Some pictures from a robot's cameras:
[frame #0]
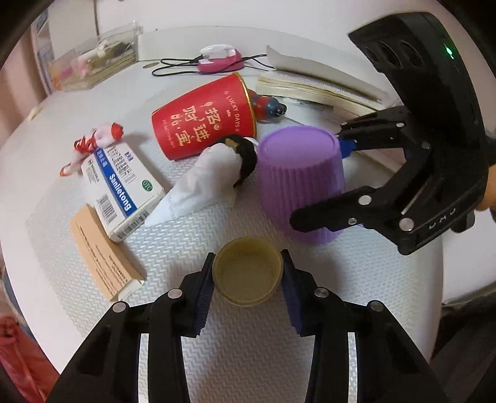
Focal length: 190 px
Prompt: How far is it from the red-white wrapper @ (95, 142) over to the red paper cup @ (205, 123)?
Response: ~12.2 cm

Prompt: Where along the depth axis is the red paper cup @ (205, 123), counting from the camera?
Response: ~13.1 cm

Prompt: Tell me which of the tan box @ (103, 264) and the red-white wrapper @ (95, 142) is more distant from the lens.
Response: the red-white wrapper

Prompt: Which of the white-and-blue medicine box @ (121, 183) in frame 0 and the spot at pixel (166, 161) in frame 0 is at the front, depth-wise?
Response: the white-and-blue medicine box @ (121, 183) in frame 0

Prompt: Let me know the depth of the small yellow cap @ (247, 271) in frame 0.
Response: ~10.6 cm

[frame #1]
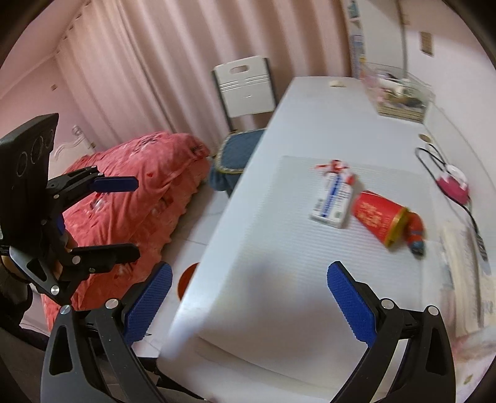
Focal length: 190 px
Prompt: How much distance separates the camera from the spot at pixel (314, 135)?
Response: ~47.2 cm

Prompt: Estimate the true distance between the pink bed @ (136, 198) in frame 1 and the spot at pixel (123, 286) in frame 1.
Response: ~52.5 cm

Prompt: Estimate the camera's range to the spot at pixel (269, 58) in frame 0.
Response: ~22.6 cm

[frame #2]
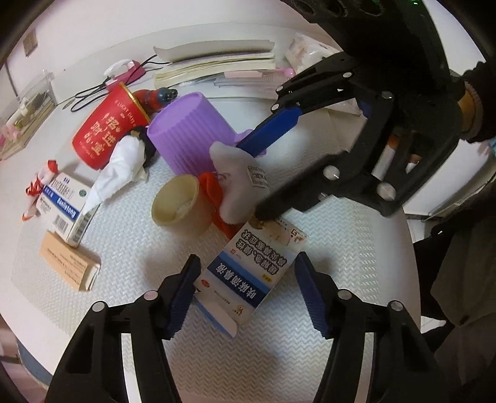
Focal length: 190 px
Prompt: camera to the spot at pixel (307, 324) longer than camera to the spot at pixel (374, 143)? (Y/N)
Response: Y

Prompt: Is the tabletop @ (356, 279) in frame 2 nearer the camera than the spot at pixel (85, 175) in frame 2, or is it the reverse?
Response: the tabletop @ (356, 279) in frame 2

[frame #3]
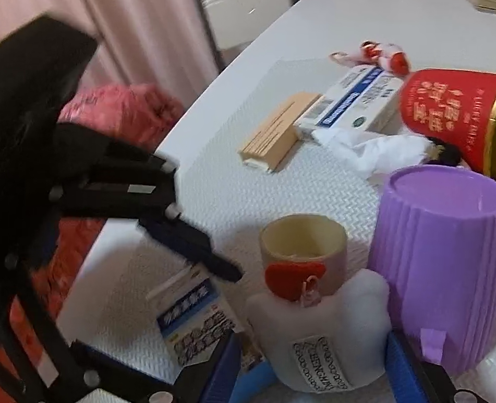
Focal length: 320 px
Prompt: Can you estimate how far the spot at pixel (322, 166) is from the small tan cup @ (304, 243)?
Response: ~8.2 cm

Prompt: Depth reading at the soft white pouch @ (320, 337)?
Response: ~10.1 cm

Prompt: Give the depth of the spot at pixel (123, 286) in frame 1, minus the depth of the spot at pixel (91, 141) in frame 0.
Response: 75.1 cm

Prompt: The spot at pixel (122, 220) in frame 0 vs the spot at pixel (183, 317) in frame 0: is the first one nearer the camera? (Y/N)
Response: N

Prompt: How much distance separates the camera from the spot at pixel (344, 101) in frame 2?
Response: ~21.4 cm

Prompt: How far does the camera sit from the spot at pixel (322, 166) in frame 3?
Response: ~21.7 cm

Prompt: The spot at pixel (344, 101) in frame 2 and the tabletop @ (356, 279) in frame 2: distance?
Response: ~23.8 cm

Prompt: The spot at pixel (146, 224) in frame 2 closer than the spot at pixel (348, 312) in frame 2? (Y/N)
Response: N

